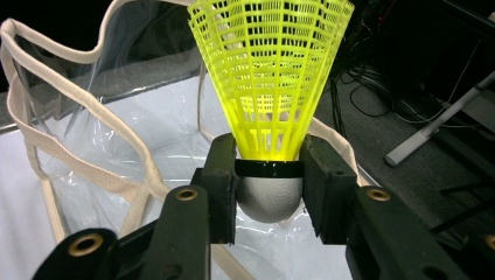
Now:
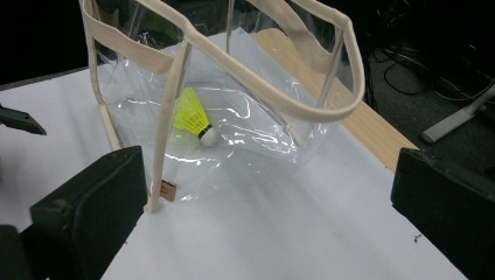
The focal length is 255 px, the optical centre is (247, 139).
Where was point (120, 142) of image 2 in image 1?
[68, 234]
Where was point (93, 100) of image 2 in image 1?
[33, 174]
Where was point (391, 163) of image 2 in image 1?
hidden
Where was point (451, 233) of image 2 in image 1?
on the gripper
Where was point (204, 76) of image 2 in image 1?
[172, 135]
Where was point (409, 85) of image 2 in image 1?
[372, 107]
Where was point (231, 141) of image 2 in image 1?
hidden
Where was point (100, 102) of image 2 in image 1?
[42, 176]
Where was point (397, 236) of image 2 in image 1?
out of view
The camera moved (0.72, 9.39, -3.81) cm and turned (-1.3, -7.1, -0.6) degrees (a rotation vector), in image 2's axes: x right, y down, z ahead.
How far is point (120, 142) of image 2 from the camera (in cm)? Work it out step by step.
Same point in image 1: (68, 234)
Lens distortion: small
Corrected for the turn = (68, 234) rotated by (1.3, 7.1, 0.6) degrees = (112, 219)
Disparity in y = 219 - 142 = 77 px
Pixels from centre = 219 - 139 = 80 px
Depth = (focal length × move down - pixels from centre × move ahead) / disparity = (255 × 9.39 - 80 × (-3.81)) / 77 = (2394.45 - (-304.8)) / 77 = 2699.25 / 77 = 35.1 cm
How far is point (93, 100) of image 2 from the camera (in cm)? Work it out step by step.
Same point in image 1: (33, 174)
Lens distortion: small
Corrected for the turn = (33, 174) rotated by (1.3, 7.1, 0.6) degrees = (82, 163)
Disparity in y = 163 - 100 = 63 px
Pixels from centre = 163 - 139 = 24 px
Depth = (focal length × move down - pixels from centre × move ahead) / disparity = (255 × 9.39 - 24 × (-3.81)) / 63 = (2394.45 - (-91.44)) / 63 = 2485.89 / 63 = 39.5 cm
